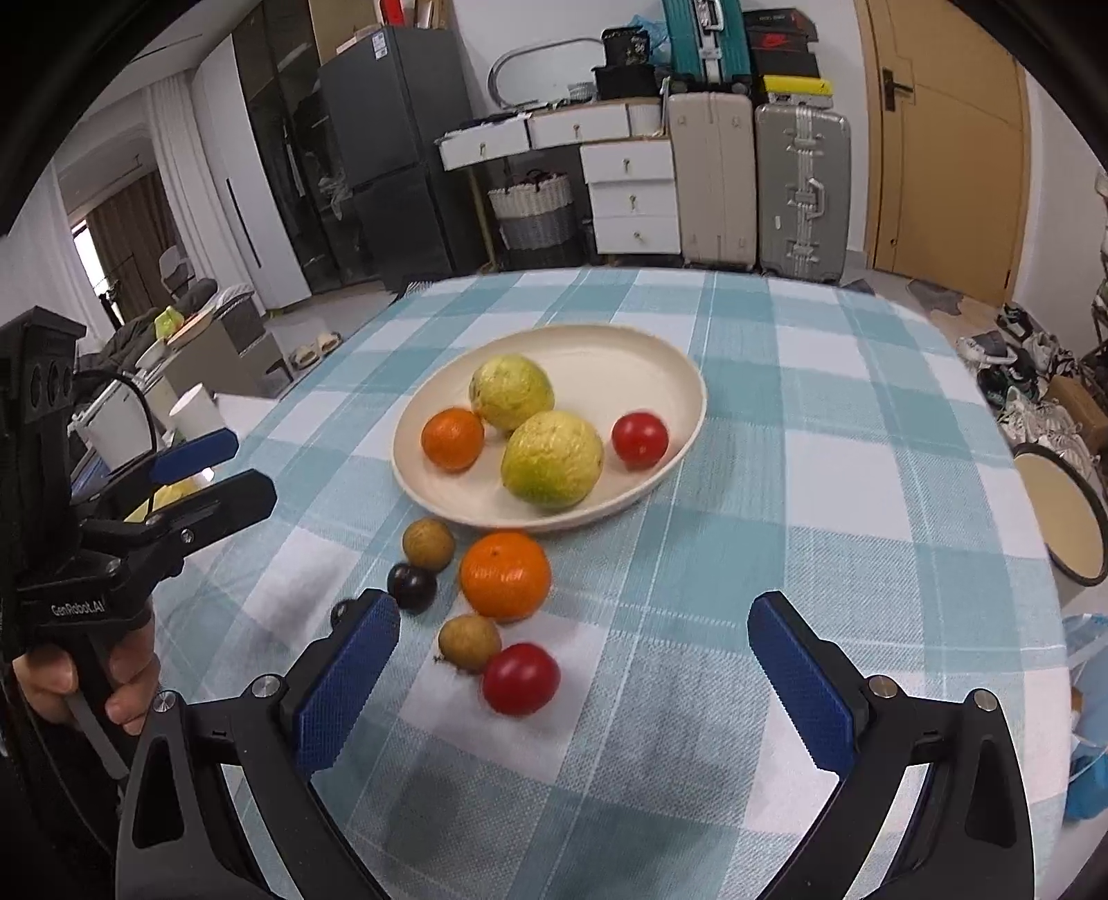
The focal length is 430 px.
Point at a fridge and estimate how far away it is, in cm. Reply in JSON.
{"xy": [409, 208], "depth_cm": 162.4}
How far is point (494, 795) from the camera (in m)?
0.131
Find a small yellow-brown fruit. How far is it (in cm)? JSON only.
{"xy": [467, 639], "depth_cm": 15.8}
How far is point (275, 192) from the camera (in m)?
1.730
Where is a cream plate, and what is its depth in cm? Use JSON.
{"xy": [606, 373], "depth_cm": 29.8}
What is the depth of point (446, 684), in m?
0.167
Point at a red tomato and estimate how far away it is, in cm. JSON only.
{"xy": [521, 679], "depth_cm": 14.0}
